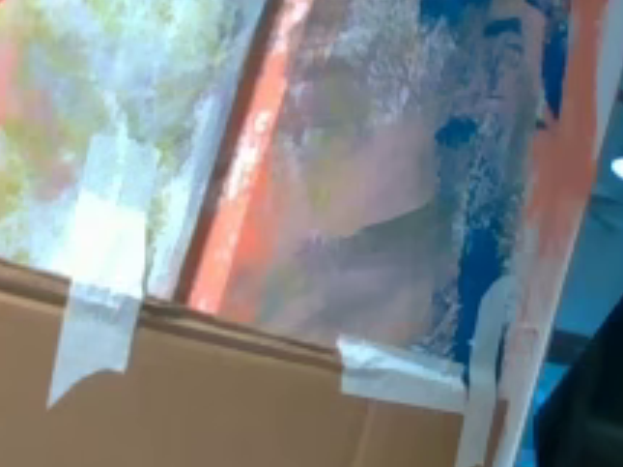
farther of point (x=18, y=407) and point (x=482, y=94): point (x=482, y=94)
less depth (point (x=383, y=297) vs point (x=210, y=114)): point (x=210, y=114)
depth at point (x=352, y=303): 74.7 cm
point (x=262, y=311) observed depth: 68.3 cm
point (x=444, y=175) distance to camera: 80.6 cm
